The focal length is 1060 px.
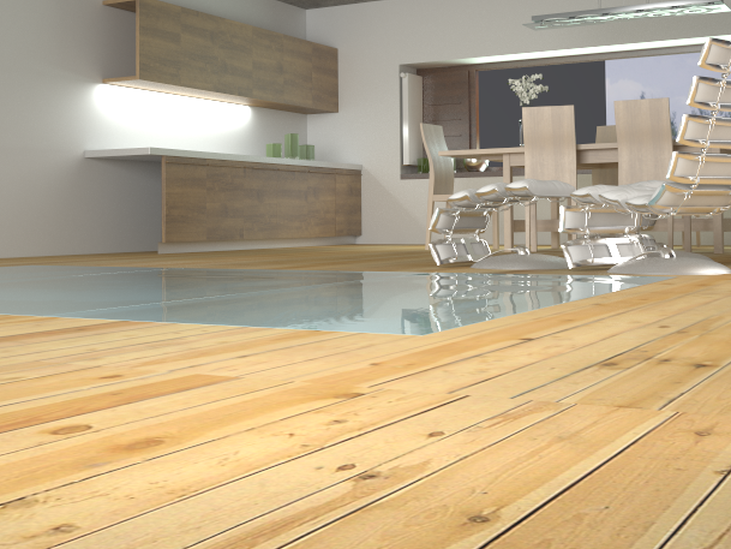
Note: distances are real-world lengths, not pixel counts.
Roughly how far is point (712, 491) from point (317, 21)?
33.9ft

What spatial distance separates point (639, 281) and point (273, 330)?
2.11 m

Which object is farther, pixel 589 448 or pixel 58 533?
pixel 589 448

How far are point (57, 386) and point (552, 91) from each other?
9048 mm

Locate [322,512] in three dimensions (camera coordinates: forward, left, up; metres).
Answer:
(0.92, 0.04, -0.20)

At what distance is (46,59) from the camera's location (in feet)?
25.4

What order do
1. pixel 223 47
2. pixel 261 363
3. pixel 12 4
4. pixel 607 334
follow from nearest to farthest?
pixel 261 363, pixel 607 334, pixel 12 4, pixel 223 47

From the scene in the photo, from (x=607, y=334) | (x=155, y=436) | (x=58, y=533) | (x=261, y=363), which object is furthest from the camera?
(x=607, y=334)

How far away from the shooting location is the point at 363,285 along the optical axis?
13.1 feet

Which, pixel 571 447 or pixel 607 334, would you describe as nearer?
pixel 571 447

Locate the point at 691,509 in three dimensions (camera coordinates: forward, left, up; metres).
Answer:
(0.92, -0.27, -0.20)

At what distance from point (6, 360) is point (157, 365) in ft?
0.97

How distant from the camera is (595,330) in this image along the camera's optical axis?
2342mm

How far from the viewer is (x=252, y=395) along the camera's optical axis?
1.52 m

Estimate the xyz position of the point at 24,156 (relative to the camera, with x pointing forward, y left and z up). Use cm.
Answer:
(761, 247, 85)

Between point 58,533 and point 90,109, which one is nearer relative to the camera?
point 58,533

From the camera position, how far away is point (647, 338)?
7.20 feet

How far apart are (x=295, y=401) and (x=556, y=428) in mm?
372

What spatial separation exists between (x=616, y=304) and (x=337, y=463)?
81.8 inches

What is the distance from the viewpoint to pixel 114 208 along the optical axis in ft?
27.8

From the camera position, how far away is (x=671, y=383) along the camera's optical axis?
160 centimetres

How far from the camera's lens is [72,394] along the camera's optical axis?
1.54 meters

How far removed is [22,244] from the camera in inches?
300
